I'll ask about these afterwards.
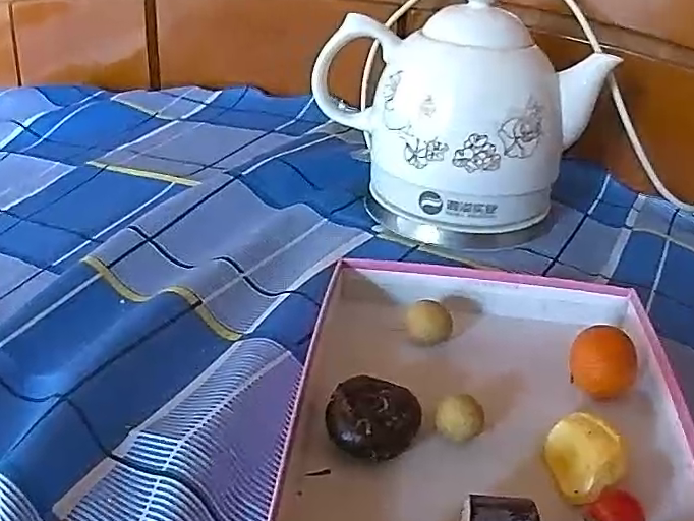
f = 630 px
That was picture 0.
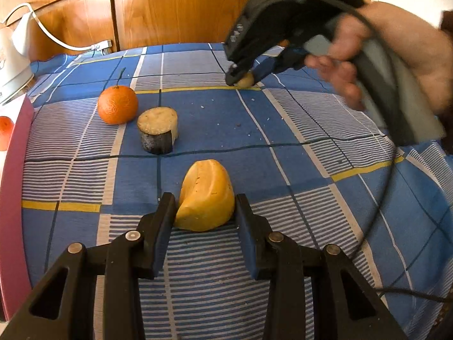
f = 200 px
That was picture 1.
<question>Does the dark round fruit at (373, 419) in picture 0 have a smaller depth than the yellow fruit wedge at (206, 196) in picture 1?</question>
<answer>no</answer>
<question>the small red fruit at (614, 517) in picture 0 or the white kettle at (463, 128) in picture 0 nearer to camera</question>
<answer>the small red fruit</answer>
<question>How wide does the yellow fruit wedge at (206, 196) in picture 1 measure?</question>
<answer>3.2 centimeters</answer>
